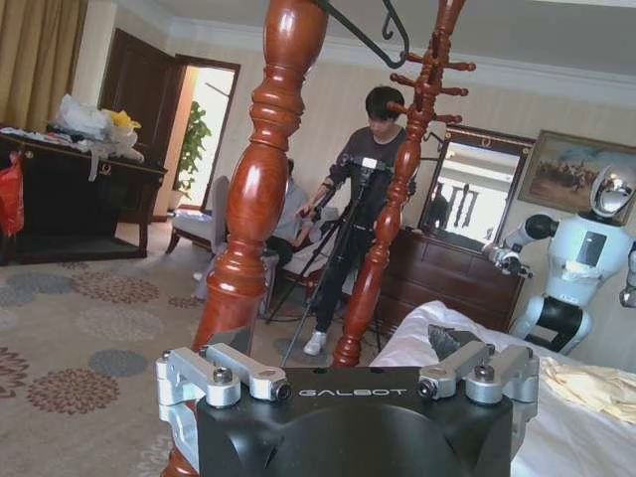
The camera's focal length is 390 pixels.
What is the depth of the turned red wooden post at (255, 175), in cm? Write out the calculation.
Real size ≈ 6.9 cm
Edge pixels: (235, 171), (286, 182)
Size in the image = sqrt((286 - 235)^2 + (182 - 171)^2) = 52 px
Depth = focal length * real size / size in the image = 390 * 6.9 / 52 = 51.8 cm
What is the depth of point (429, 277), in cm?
319.6
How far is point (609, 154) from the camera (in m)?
3.10
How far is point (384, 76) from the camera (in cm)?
377.4
